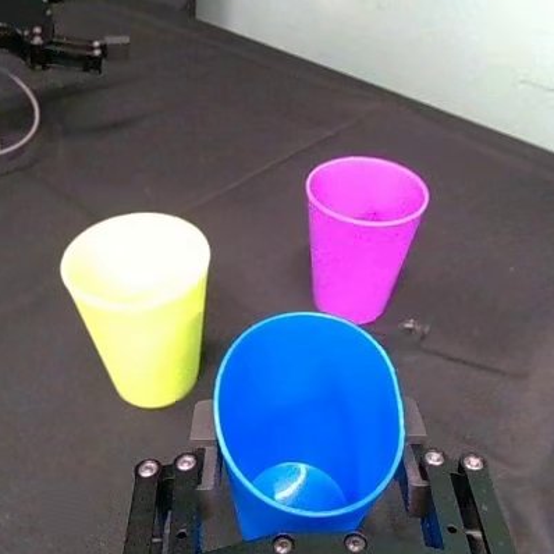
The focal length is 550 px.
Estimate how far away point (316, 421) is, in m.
0.198
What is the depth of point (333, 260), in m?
0.294
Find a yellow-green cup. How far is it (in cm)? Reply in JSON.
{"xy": [135, 269], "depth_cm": 26.9}
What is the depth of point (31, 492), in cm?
24.0
